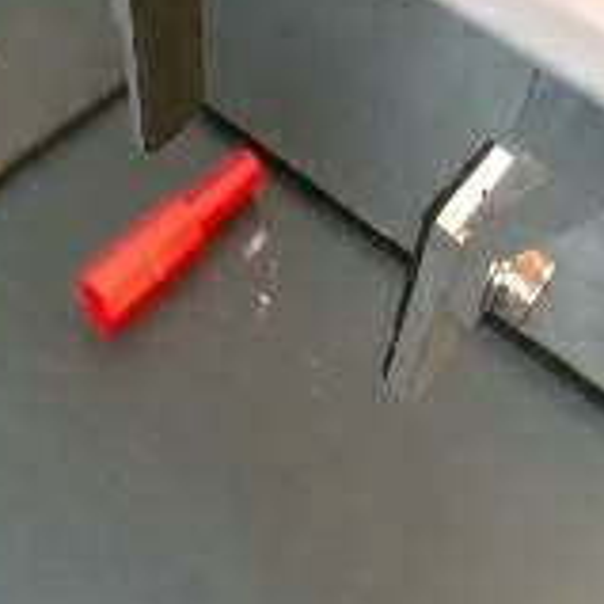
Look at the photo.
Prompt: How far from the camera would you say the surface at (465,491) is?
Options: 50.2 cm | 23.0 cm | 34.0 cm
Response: 23.0 cm

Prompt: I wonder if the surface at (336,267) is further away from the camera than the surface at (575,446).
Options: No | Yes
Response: Yes

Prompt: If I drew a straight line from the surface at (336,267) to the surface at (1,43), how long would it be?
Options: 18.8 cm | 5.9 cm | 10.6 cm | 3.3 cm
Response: 18.8 cm

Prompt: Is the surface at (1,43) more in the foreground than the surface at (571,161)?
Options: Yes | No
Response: No

